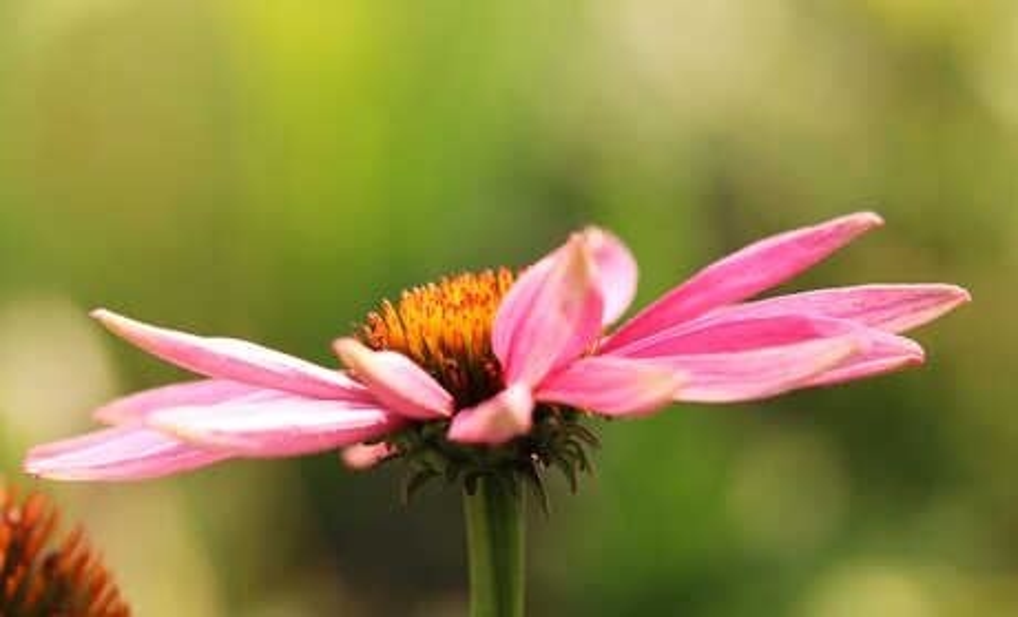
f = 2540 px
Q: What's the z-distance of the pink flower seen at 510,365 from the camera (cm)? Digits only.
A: 26.6
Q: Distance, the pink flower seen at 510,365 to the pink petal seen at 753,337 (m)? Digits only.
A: 0.026
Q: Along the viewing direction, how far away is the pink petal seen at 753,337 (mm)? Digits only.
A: 265
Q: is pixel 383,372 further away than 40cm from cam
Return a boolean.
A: False
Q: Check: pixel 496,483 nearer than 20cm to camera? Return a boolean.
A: False
